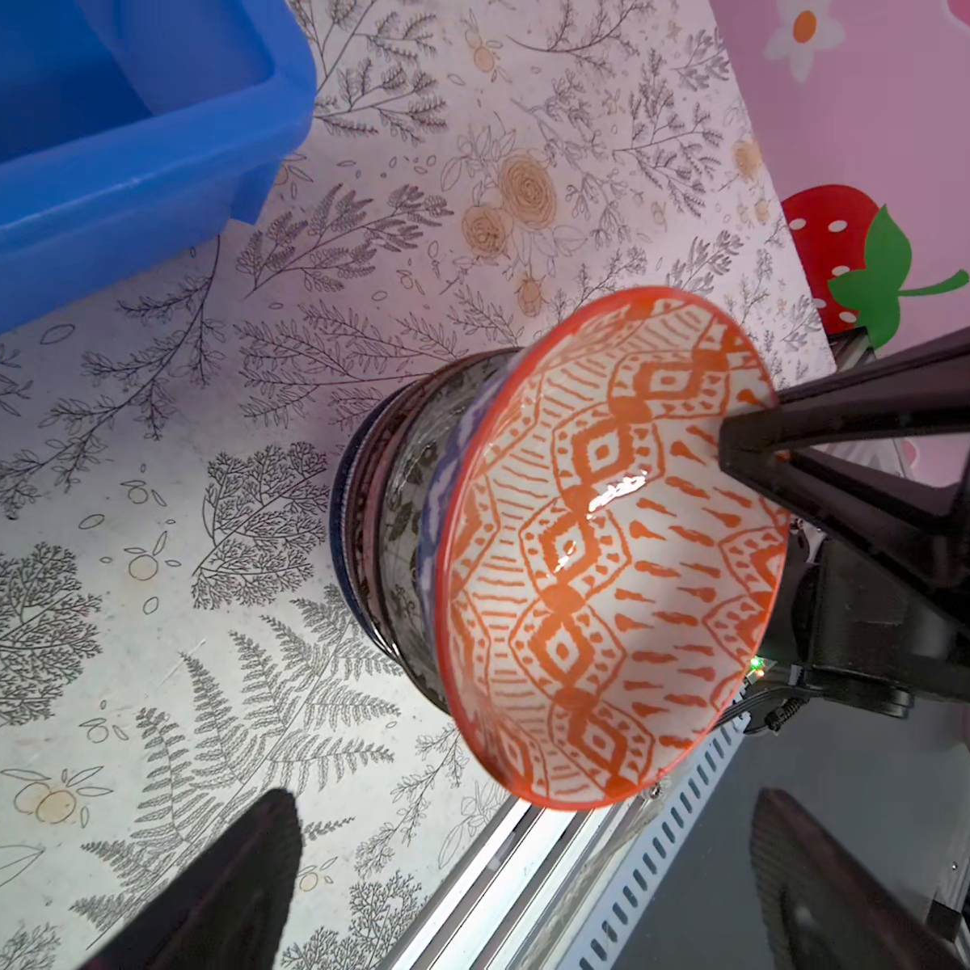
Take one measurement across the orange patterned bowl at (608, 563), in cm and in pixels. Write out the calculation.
Physical span ≈ 11.5 cm
Edge pixels: (585, 808), (630, 290)
Span in pixels = sqrt((630 - 585)^2 + (808 - 290)^2) = 520 px
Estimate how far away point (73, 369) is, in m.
0.197
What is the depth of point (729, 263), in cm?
41.2
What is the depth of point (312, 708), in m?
0.241
